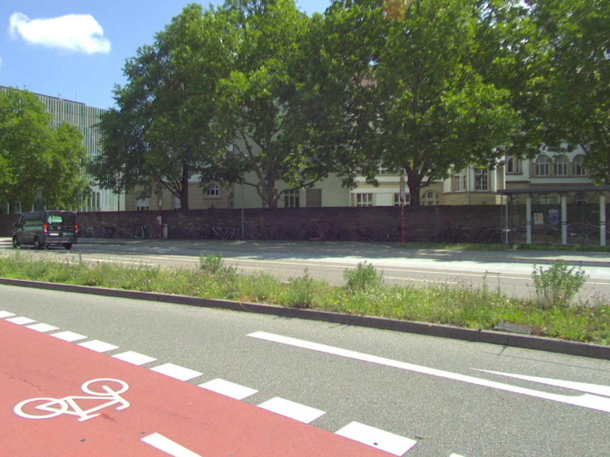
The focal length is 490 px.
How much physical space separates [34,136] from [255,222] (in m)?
27.5

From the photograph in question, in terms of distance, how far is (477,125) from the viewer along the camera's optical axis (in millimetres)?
24100

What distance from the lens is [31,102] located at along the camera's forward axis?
1991 inches

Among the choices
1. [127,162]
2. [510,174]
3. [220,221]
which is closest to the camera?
[127,162]

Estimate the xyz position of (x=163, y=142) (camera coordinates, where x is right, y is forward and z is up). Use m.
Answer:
(-9.12, 30.96, 5.40)

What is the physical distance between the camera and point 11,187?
167 ft

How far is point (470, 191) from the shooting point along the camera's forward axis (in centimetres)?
5672

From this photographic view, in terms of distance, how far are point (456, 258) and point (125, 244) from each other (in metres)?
23.9

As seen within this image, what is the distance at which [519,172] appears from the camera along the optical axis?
6072cm

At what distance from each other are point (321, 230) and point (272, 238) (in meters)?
3.62

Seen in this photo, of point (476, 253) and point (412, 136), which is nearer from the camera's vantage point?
point (476, 253)

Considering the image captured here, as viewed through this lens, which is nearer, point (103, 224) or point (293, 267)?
point (293, 267)

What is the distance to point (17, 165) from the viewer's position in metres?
46.9

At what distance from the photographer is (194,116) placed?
29431mm

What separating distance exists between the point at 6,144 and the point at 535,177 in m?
61.3

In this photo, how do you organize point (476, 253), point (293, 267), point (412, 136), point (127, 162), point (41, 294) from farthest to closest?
point (127, 162) > point (412, 136) > point (476, 253) > point (293, 267) > point (41, 294)

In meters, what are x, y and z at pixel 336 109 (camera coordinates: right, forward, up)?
(1.60, 25.90, 6.13)

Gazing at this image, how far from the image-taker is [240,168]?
35852 mm

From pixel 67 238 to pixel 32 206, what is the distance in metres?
29.9

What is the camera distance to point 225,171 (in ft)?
120

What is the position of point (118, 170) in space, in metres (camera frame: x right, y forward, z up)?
(-14.26, 36.25, 4.30)

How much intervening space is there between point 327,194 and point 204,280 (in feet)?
121

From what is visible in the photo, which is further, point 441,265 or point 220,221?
point 220,221
